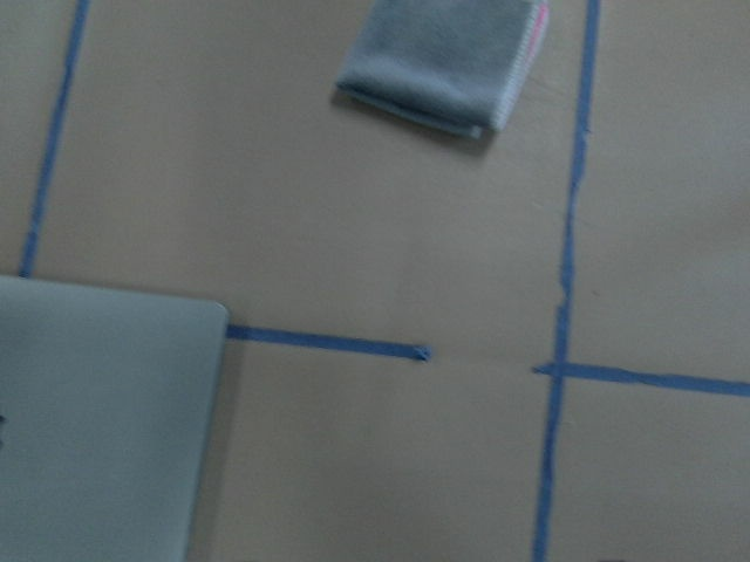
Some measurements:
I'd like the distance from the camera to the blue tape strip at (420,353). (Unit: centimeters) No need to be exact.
That's 39 cm.

